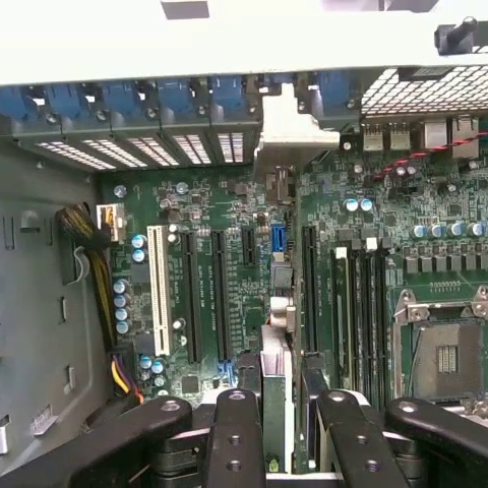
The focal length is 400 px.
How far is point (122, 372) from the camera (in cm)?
24.3
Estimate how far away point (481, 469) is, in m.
0.082
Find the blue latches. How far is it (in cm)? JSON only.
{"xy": [125, 102], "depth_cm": 15.1}
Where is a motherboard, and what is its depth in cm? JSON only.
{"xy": [410, 203], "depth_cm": 27.6}
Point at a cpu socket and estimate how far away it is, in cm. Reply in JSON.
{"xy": [445, 351], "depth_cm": 28.0}
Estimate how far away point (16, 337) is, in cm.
17.2
